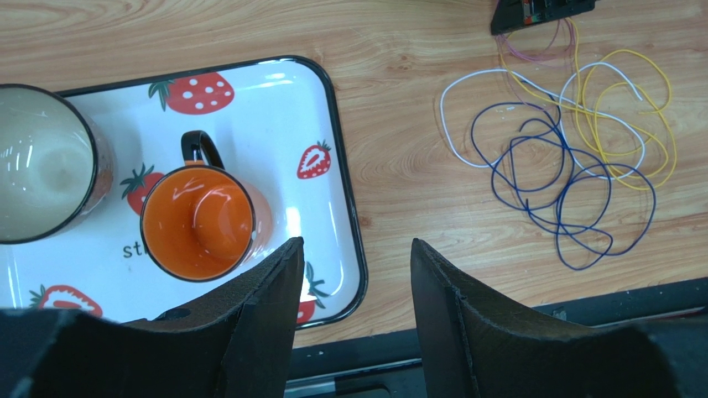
[request] If the arm jogs its gripper a bit to the left in the camera image, does that move it away from or toward the orange mug?
[reply] Toward
[request] Suppose two grippers wait at opposite side edges of the image. Which one, left or right, has the longer reach to the orange mug?
[reply] Right
